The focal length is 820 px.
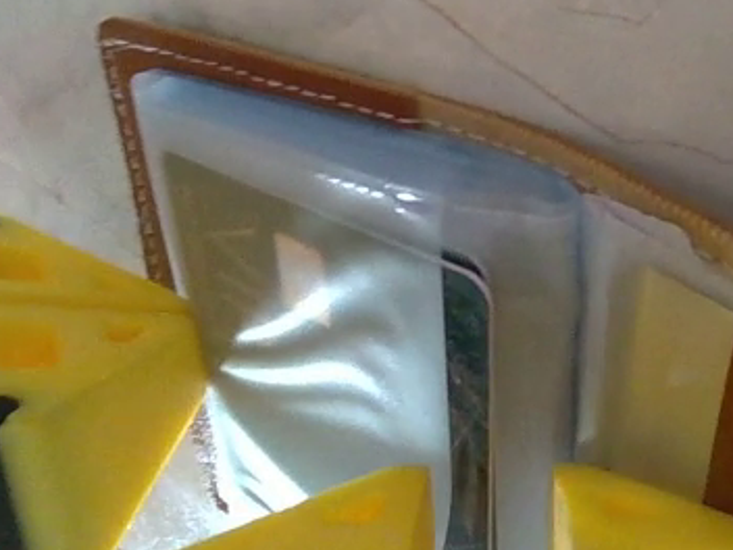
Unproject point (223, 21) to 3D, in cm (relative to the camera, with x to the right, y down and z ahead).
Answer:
(-1.9, -3.4, 11.1)

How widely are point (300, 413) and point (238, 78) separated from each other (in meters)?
0.051

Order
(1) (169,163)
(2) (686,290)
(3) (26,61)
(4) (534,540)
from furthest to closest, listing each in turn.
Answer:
(3) (26,61), (1) (169,163), (4) (534,540), (2) (686,290)

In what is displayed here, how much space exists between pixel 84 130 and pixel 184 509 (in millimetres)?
108

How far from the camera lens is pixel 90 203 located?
169 mm

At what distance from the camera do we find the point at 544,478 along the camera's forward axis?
9.7 cm

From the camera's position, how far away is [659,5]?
67 mm

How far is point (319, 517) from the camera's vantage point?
0.080 metres

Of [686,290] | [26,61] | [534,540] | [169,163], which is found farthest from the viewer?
[26,61]

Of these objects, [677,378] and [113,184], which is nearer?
[677,378]

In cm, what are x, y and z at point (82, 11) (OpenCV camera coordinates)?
(-4.5, -4.3, 13.5)

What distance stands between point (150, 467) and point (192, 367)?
0.016 meters

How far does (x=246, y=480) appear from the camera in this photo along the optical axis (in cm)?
15.1

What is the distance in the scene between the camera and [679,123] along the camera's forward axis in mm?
71

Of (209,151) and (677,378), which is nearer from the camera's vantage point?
(677,378)

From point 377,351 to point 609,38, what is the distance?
0.173 feet

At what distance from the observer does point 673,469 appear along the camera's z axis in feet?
0.270

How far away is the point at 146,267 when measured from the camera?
151mm

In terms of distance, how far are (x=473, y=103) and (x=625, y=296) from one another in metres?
0.026

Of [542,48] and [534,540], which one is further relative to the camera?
[534,540]

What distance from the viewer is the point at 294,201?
0.352ft

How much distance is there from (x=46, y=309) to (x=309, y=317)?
36mm

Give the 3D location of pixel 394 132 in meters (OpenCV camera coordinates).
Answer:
(0.003, -0.017, 0.096)
